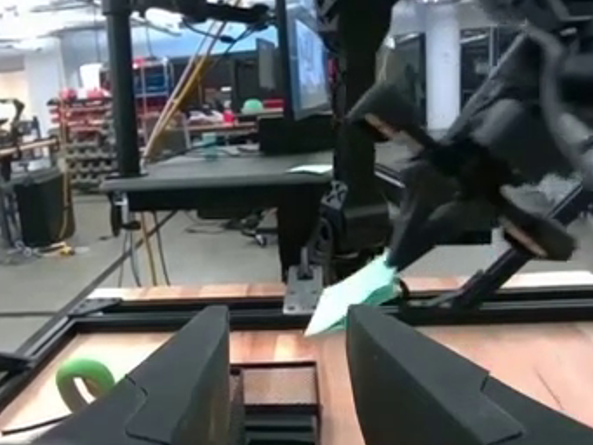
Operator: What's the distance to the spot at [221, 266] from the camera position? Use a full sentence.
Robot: The z-distance from the camera to the spot at [221, 266] is 341.9 centimetres.
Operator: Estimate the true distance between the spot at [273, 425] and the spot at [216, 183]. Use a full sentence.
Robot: Between the spot at [273, 425] and the spot at [216, 183], the distance is 60.3 centimetres.
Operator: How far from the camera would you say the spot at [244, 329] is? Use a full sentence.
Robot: The distance between the lens and the spot at [244, 329] is 72.4 centimetres.
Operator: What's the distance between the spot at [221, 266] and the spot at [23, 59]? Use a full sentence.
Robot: The straight-line distance between the spot at [221, 266] and the spot at [23, 59] is 312.0 centimetres.
